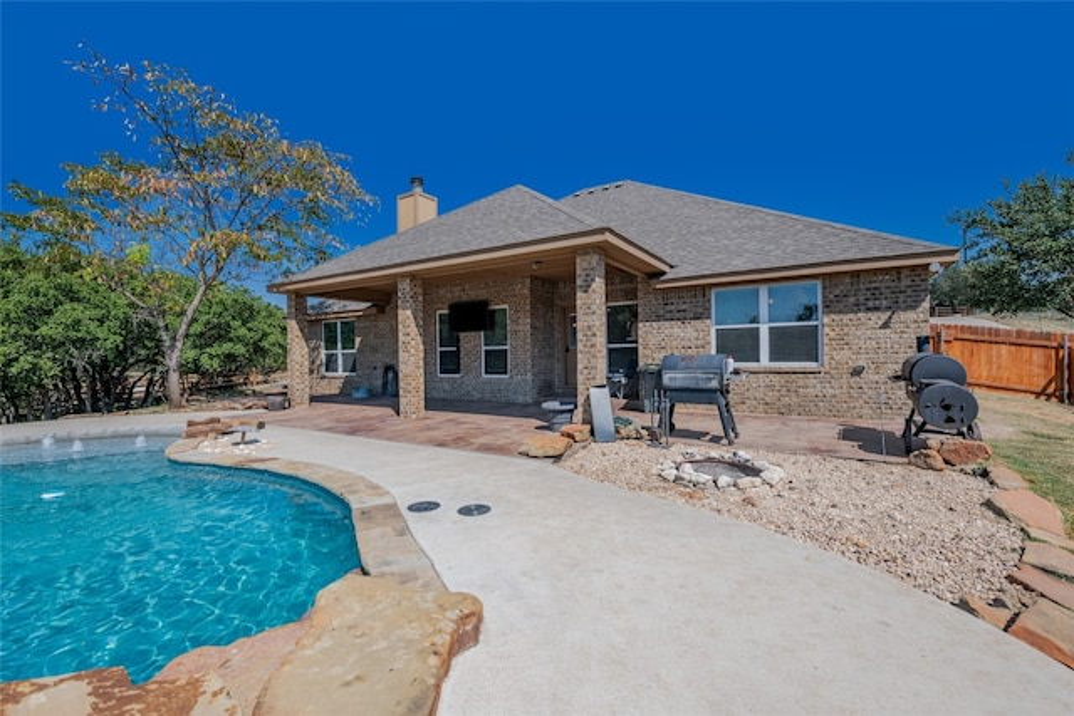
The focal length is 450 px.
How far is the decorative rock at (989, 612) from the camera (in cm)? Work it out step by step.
Endpoints: (961, 597), (1009, 622)
True size ≈ 30.0 cm
Size in pixels = √((1009 - 961)² + (622 - 597)²) = 54 px
Depth = focal length × true size / size in pixels = 450 × 30.0 / 54 = 250.0 cm
